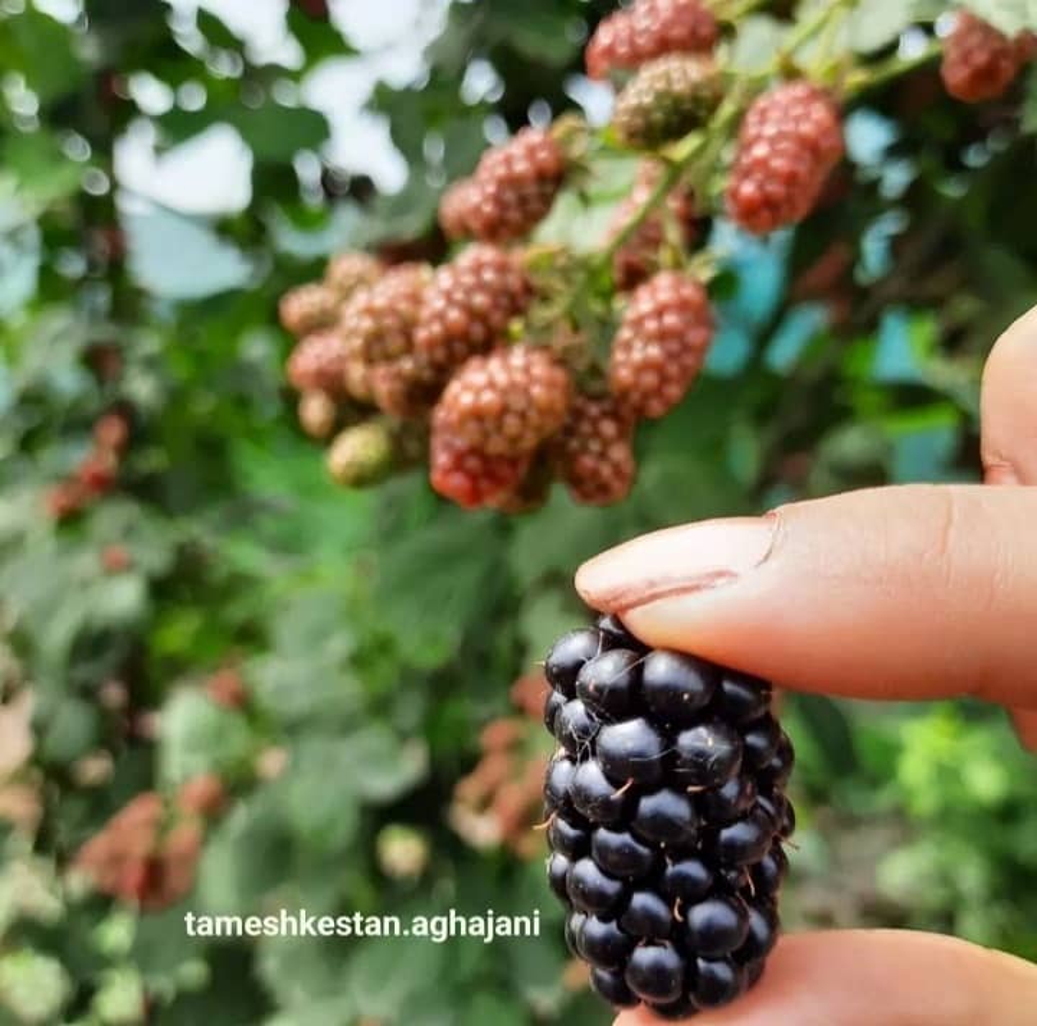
Side to side, the width of the red berry cluster at (x=784, y=156) is about 15 mm.
A ruler laid along the red berry cluster at (x=784, y=156) would read about 24 mm.
The z-distance from the camera to the red berry cluster at (x=784, y=156) is 290 mm.
